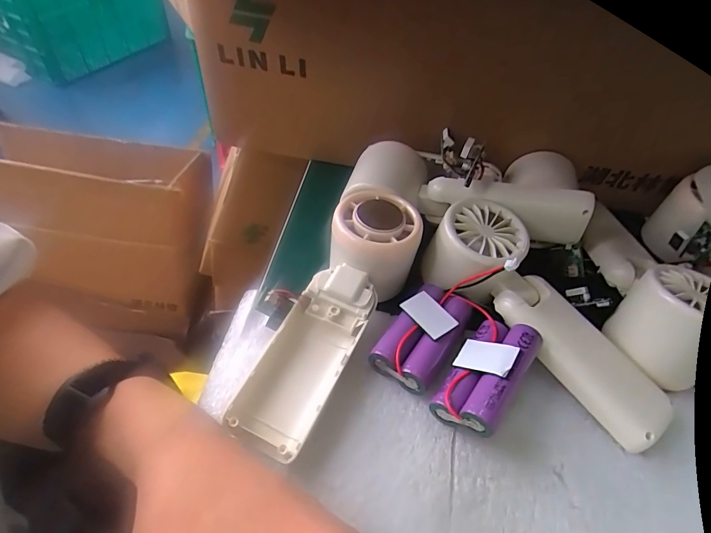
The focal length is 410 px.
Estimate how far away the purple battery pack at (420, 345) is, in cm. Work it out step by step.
Edges: (455, 294), (398, 381)
Actual span ≈ 6.1 cm
Span in the image = sqrt((455 - 398)^2 + (381 - 294)^2) = 104 px
Distance from the camera = focal length * actual span / span in the image = 410 * 6.1 / 104 = 24.0 cm
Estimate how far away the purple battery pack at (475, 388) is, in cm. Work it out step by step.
Edges: (518, 324), (460, 425)
Actual span ≈ 6.3 cm
Span in the image = sqrt((518 - 460)^2 + (425 - 324)^2) = 116 px
Distance from the camera = focal length * actual span / span in the image = 410 * 6.3 / 116 = 22.3 cm
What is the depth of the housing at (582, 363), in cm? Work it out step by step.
Edges: (501, 279), (660, 436)
Actual span ≈ 12.9 cm
Span in the image = sqrt((660 - 501)^2 + (436 - 279)^2) = 223 px
Distance from the camera = focal length * actual span / span in the image = 410 * 12.9 / 223 = 23.7 cm
